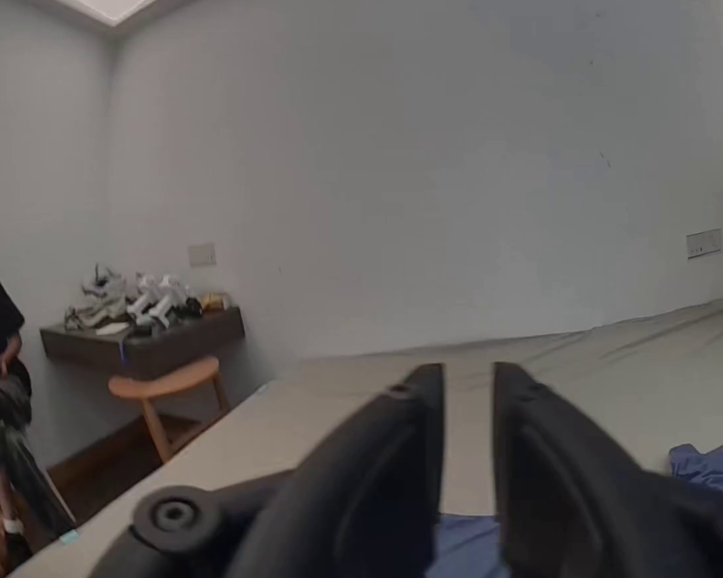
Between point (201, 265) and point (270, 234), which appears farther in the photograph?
point (201, 265)

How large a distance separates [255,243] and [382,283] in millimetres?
595

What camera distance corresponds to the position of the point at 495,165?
126.1cm

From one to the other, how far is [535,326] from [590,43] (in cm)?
115.1

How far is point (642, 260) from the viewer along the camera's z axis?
1.15m

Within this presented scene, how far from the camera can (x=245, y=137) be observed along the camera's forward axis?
157.8 cm

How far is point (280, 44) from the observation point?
57.02 inches

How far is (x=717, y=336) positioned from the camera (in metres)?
0.83

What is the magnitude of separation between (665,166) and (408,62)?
1109mm

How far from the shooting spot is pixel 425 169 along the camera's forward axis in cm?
134.9

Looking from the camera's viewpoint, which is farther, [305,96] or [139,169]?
[139,169]

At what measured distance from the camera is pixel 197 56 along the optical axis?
1.61 meters

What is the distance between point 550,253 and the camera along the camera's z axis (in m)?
1.26

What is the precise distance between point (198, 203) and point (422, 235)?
3.595ft

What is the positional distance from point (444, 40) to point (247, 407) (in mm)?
1520

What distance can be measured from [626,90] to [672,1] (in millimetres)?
537

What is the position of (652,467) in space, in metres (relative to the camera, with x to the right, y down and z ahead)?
(0.497, 0.376, 0.523)

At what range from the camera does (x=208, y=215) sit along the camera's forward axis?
1.72m

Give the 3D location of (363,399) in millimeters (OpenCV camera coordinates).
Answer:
(-7, 347, 1183)

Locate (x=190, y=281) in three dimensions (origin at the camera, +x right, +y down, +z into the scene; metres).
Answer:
(-0.862, -0.004, 1.833)

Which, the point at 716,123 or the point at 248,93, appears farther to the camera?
the point at 248,93
